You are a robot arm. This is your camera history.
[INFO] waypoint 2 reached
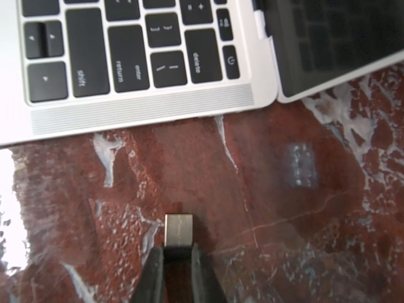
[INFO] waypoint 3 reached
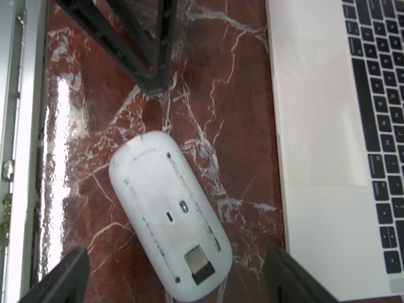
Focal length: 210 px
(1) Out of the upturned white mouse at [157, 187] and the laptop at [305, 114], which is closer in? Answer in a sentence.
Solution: In this photo, of the upturned white mouse at [157, 187] and the laptop at [305, 114], the one closer to the camera is the upturned white mouse.
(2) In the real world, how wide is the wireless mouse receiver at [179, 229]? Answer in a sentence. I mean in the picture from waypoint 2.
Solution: For the wireless mouse receiver at [179, 229], the width is 0.013 m.
